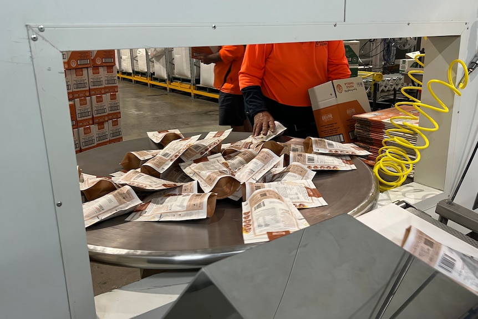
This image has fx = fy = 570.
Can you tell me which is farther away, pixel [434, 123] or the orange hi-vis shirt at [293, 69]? orange hi-vis shirt at [293, 69]
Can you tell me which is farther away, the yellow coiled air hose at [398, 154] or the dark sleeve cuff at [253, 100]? dark sleeve cuff
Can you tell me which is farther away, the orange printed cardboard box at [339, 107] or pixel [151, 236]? orange printed cardboard box at [339, 107]
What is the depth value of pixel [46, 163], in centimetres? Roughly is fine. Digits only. 133
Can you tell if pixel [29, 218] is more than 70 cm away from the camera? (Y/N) Y
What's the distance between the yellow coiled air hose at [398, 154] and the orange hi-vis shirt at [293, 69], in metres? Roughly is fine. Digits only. 0.69
